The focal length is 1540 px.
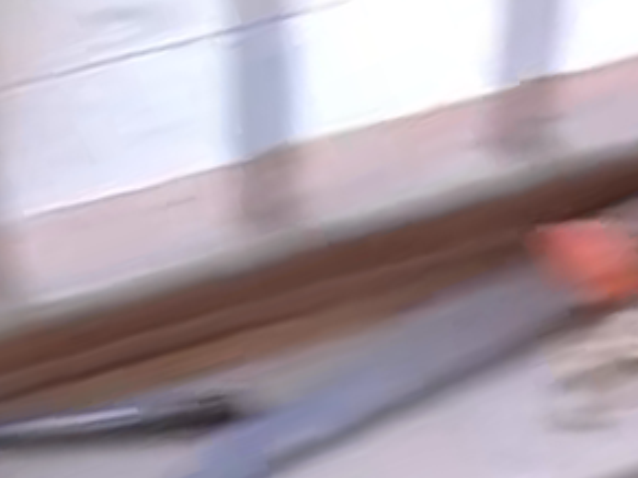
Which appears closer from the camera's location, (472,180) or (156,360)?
(156,360)

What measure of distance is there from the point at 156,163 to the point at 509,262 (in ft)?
0.54

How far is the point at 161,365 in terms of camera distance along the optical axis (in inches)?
25.57

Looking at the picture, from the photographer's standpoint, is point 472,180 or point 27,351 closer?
point 27,351

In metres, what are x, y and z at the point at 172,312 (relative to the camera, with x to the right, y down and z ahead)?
(-0.063, 0.031, 0.653)

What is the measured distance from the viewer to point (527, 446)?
65.2 cm

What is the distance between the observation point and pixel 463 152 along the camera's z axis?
72.3cm

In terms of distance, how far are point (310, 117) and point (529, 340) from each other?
13.8 cm

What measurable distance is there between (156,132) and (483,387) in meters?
0.18

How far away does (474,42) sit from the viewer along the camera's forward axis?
2.261 feet

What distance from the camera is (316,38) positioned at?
2.225 feet

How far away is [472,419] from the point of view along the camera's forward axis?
65.9 centimetres

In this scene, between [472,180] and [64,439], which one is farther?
[472,180]

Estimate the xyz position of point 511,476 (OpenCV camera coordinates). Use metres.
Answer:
(0.080, 0.098, 0.643)

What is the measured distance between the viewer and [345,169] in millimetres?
696

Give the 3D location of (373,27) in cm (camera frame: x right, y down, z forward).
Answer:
(2.4, -9.4, 68.3)

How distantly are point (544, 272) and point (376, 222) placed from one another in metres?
0.08

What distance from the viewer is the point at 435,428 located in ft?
2.15

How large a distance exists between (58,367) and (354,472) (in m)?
0.13

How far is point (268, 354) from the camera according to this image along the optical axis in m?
0.66

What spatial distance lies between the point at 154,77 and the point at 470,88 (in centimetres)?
14.2
